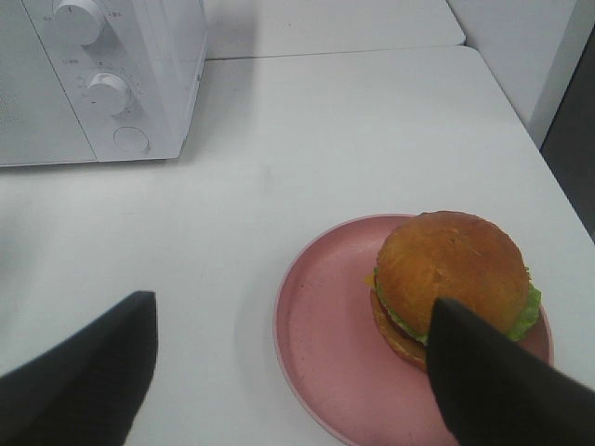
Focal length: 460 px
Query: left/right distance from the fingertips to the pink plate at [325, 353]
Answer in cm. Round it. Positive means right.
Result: 3
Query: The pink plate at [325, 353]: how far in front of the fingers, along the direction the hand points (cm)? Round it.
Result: 20
